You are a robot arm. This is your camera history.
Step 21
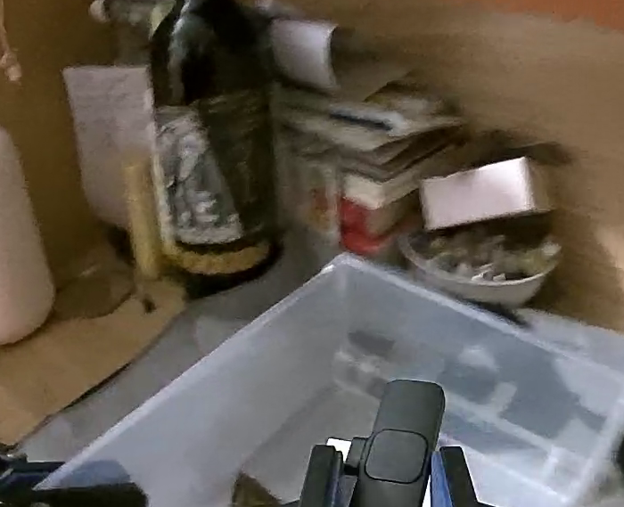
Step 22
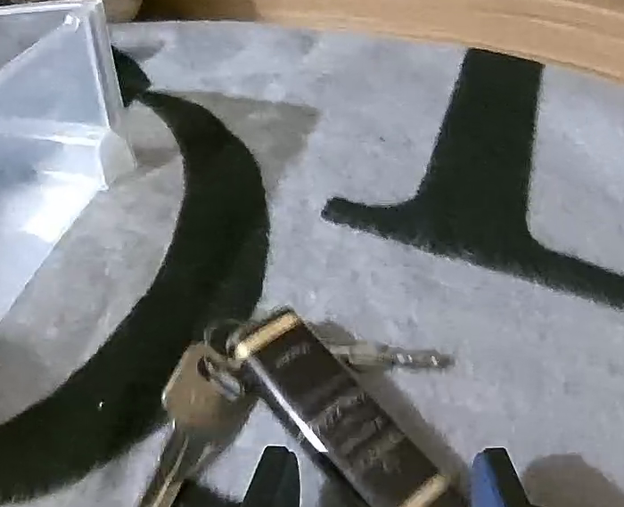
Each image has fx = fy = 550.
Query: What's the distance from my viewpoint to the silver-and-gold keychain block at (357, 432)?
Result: about 128 millimetres
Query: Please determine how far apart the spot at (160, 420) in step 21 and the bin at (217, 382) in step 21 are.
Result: about 33 millimetres
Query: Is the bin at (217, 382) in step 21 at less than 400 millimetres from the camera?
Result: yes
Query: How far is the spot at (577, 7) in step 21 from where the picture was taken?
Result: about 313 millimetres
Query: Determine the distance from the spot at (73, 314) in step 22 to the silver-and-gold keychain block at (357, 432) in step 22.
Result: about 105 millimetres
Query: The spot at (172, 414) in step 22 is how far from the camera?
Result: about 138 millimetres
